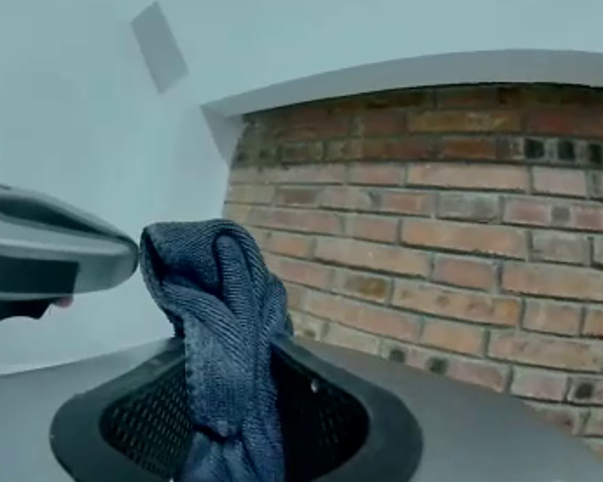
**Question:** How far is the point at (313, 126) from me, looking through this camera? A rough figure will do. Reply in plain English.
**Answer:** 65 cm from the camera.

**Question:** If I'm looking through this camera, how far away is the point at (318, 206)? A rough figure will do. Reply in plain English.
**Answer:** Its depth is about 62 cm.

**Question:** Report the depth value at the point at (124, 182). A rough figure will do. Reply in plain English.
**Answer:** It's 50 cm away.

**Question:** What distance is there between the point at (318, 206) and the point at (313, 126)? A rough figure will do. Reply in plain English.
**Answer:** It comes to 21 cm.

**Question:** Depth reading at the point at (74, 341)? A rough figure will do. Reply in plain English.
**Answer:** Depth: 40 cm.

